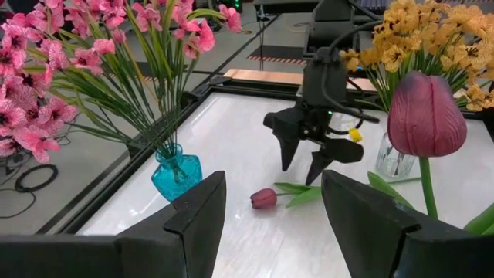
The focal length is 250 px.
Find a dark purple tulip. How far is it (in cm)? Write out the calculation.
Pixel: (426, 120)
Edges: (421, 157), (437, 76)
Apparent size = sqrt((437 - 421)^2 + (157 - 76)^2) = 83 px
Actual size: about 4.3 cm
Depth = focal length * actual size / apparent size = 250 * 4.3 / 83 = 13.0 cm
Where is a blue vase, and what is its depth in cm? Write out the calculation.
Pixel: (177, 174)
Edges: (153, 183), (194, 156)
Apparent size = sqrt((194 - 153)^2 + (183 - 156)^2) = 49 px
Actual size: about 8.5 cm
Depth = focal length * actual size / apparent size = 250 * 8.5 / 49 = 43.4 cm
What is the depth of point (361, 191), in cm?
8.1
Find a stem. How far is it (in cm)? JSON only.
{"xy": [422, 159], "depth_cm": 13.9}
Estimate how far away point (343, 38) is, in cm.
36.8
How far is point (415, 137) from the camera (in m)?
0.130
